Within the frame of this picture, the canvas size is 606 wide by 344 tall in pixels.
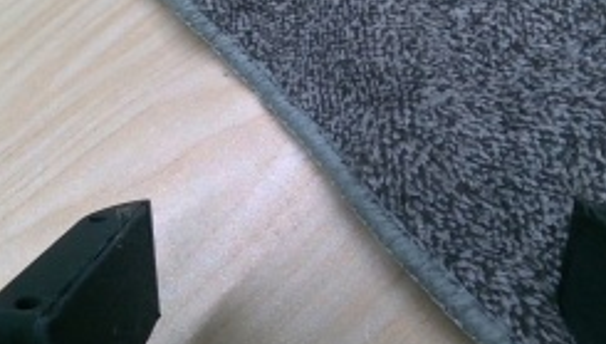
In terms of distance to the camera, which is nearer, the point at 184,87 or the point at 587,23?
the point at 587,23

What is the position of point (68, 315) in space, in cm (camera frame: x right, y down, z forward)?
(-2.9, 1.8, 6.6)

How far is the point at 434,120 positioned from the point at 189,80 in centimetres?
6.7

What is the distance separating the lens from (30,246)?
5.03 inches

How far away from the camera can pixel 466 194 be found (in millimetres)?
98

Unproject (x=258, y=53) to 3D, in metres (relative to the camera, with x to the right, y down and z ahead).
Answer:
(-0.011, -0.030, 0.141)

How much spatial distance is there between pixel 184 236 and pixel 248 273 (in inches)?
0.71

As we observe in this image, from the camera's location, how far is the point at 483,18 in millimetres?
123

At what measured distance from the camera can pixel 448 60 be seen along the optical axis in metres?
0.12

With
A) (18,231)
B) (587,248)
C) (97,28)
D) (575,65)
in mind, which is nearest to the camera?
(587,248)

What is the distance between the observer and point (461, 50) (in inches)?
4.66

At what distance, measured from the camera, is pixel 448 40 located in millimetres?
121

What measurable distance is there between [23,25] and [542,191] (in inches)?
5.92

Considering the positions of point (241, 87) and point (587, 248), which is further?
point (241, 87)

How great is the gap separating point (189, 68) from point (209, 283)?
6.0cm

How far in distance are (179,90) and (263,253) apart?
52mm

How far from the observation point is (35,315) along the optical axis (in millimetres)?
62

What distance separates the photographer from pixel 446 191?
3.91 inches

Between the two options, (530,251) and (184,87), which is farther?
(184,87)

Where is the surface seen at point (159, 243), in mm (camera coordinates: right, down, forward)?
(-33, 17, 123)

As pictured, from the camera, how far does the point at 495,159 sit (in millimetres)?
101

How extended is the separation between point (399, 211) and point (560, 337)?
41mm

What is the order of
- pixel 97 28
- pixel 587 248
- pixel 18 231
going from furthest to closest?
pixel 97 28, pixel 18 231, pixel 587 248
